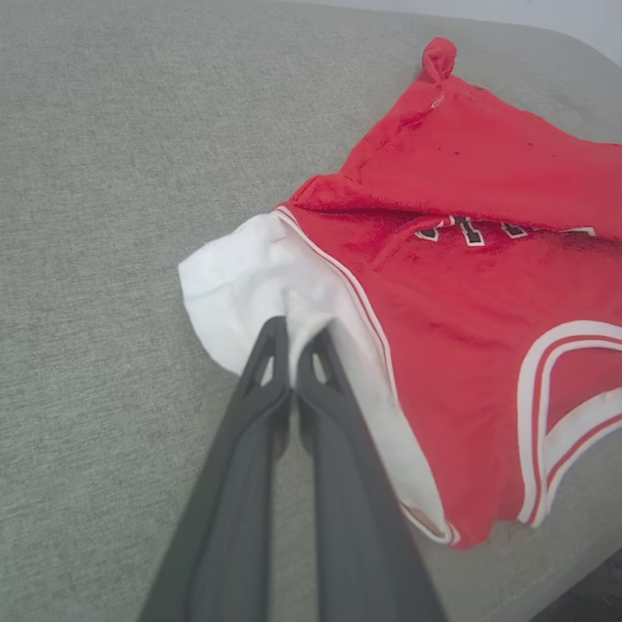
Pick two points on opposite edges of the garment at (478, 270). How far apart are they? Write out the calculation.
Real span ≈ 23.1 cm
Edge pixels: (363, 139), (618, 428)
Apparent span = √((618 − 363)² + (428 − 139)²) = 385 px
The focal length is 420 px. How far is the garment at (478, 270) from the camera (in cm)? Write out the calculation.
Distance = focal length × real span / apparent span = 420 × 23.1 / 385 = 25.2 cm
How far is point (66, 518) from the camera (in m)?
0.15
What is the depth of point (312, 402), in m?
0.08
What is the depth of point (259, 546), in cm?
5.7
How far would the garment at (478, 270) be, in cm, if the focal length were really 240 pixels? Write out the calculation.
Distance = focal length × real span / apparent span = 240 × 23.1 / 385 = 14.4 cm
